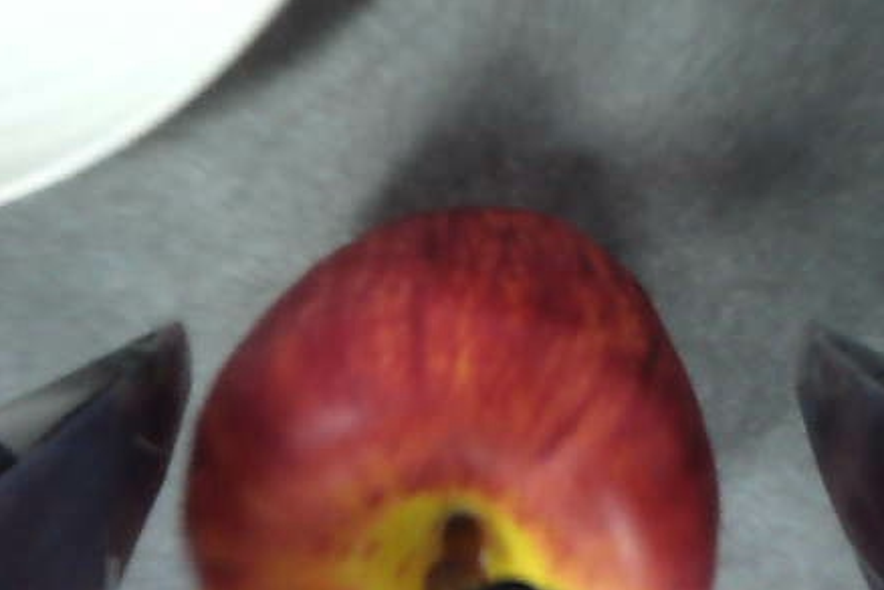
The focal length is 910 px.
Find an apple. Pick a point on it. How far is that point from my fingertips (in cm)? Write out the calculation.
Where the fingertips would meet: at (495, 346), depth ≈ 13.4 cm
Apple: at (461, 411), depth ≈ 10.1 cm
Ahead = object depth − fingertip depth = 10.1 − 13.4 = -3.3 cm
Right of the fingertips ≈ -0.4 cm
Down from the fingertips ≈ 0.1 cm
Distance = √(ahead² + right² + down²) = √((-3.3)² + (-0.4)² + 0.1²) = 3.3 cm
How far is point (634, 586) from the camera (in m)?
0.102
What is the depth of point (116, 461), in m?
0.109
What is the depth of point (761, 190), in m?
0.161
